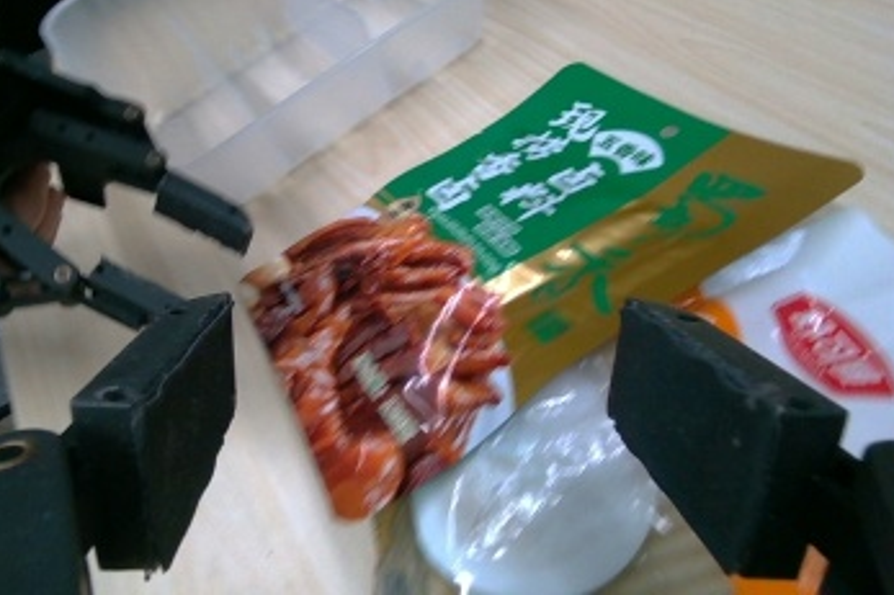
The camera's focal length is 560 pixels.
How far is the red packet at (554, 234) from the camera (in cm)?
24.6
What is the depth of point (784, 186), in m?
0.21
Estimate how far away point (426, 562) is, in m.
0.18
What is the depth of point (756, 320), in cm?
19.5
